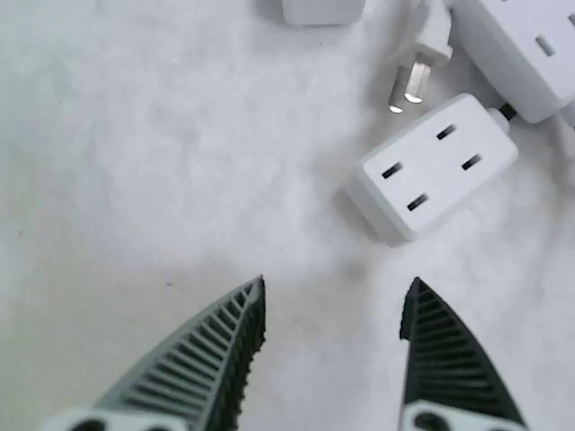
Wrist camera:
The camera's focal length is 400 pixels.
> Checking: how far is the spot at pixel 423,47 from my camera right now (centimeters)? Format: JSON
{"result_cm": 12.8}
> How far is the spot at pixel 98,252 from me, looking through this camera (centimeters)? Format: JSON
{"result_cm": 14.1}
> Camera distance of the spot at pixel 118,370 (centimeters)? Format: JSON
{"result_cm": 13.5}
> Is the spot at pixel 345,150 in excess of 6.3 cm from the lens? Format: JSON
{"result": true}
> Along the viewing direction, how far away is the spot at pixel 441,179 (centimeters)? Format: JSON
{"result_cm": 11.9}
